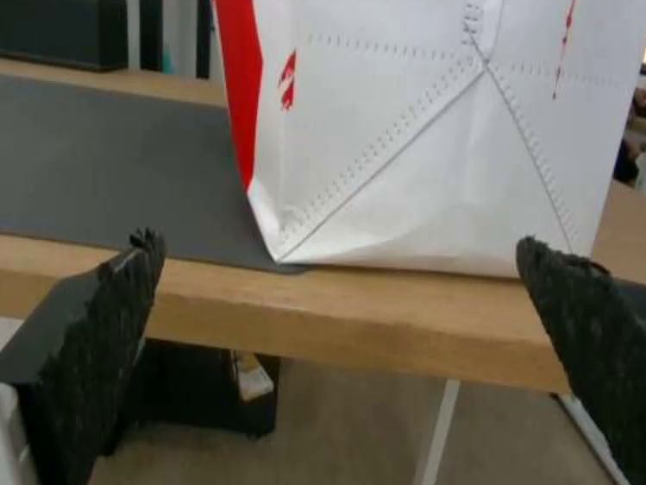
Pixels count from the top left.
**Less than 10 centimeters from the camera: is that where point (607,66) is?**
No.

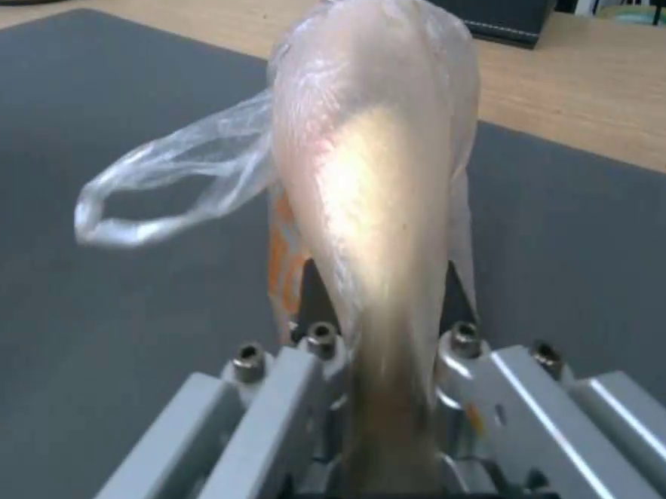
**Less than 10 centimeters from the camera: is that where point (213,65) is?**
No.

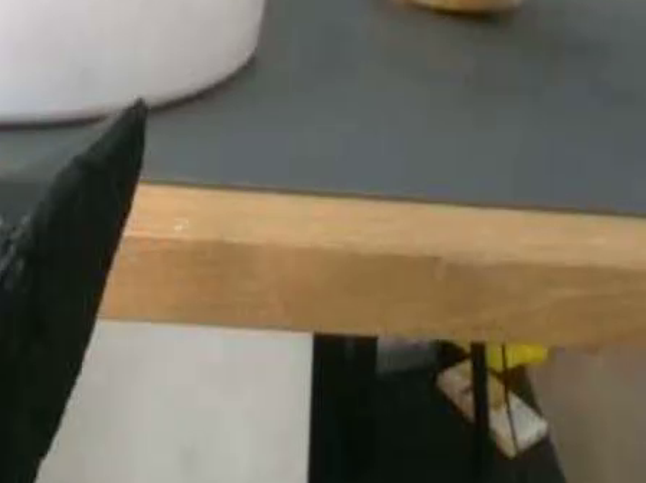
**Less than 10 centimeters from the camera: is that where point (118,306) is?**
No.

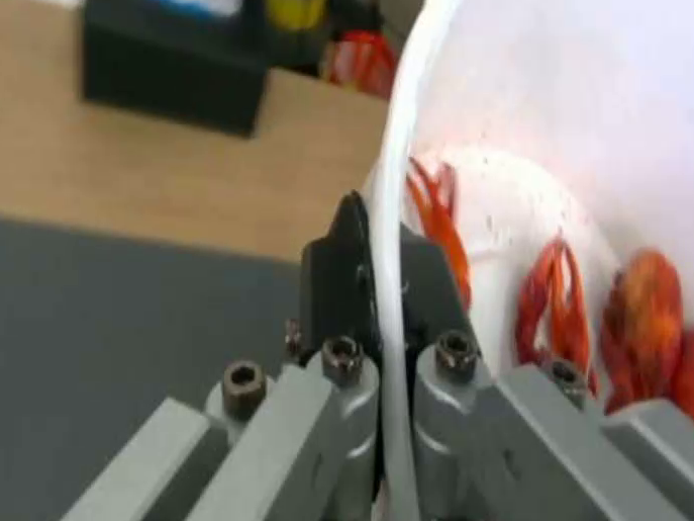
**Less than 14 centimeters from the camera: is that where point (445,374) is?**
Yes.

